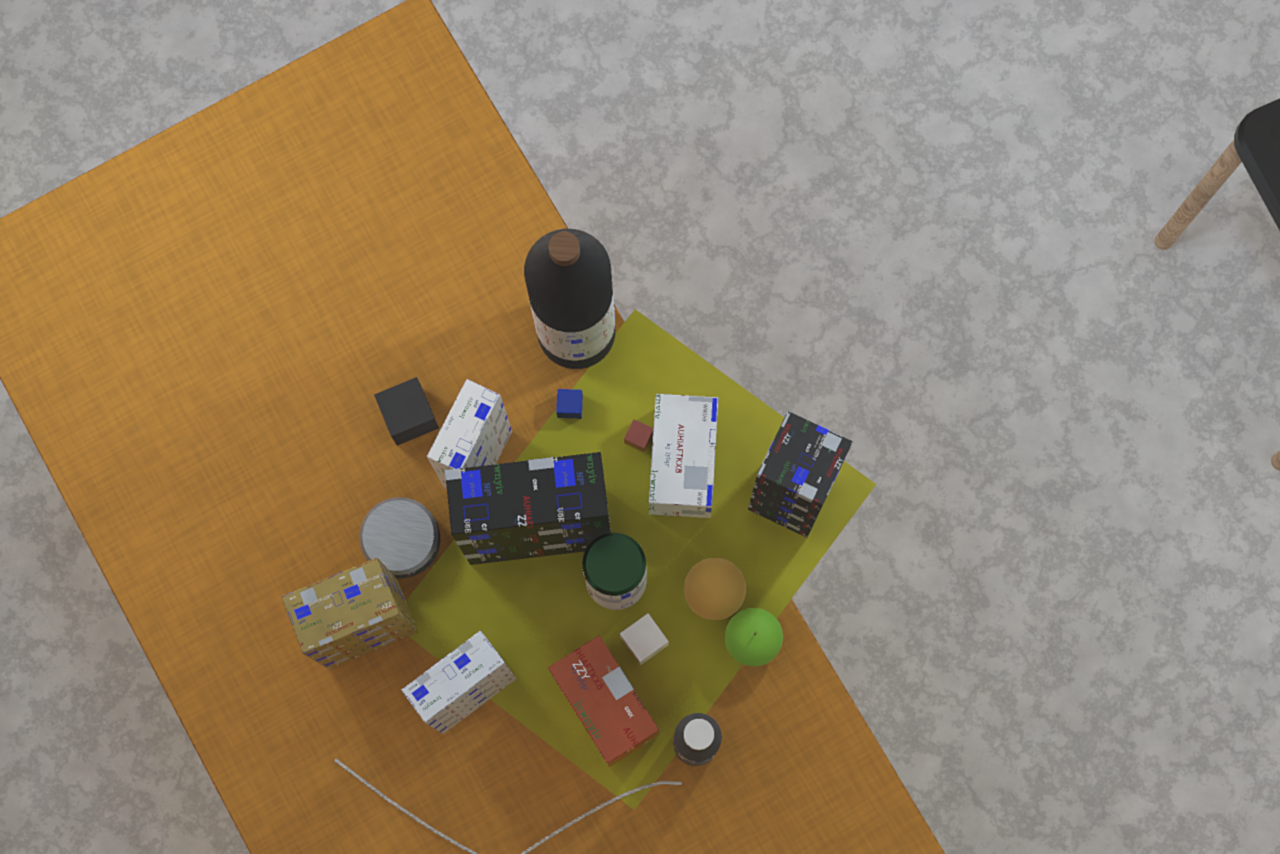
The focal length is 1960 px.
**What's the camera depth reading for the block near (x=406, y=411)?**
2.13 m

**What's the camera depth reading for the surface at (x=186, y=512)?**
2.16 m

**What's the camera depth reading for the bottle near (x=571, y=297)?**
1.95 m

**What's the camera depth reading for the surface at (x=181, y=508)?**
2.16 m

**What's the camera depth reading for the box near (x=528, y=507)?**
1.95 m

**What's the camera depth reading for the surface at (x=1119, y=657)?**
2.89 m

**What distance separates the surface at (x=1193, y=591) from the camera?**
2.91 m

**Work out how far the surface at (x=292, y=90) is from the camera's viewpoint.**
2.27 m

